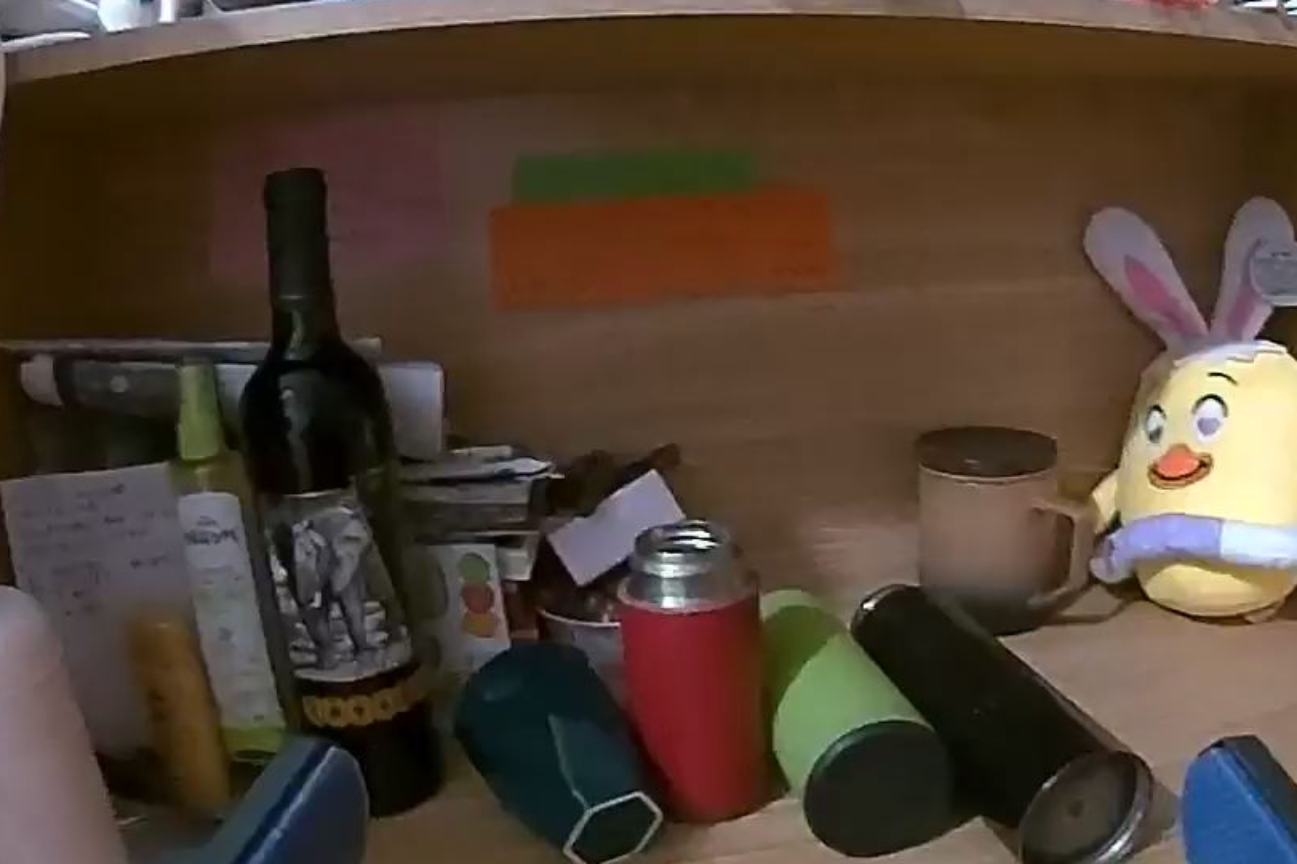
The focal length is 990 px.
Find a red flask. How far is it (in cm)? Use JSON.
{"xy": [690, 674], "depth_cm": 40.6}
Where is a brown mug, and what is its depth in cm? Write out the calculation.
Location: (989, 530)
Opposite edges: (917, 530), (1077, 526)
Apparent span = sqrt((1077 - 917)^2 + (530 - 526)^2) = 160 px
Real span: about 10.0 cm
Distance = focal length * real span / apparent span = 990 * 10.0 / 160 = 61.9 cm
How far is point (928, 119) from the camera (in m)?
0.603
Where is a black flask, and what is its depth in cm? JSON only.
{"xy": [1001, 730], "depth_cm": 39.0}
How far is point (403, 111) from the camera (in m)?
0.532
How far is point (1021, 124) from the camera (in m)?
0.616
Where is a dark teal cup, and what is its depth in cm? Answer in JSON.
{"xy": [562, 754], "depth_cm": 39.1}
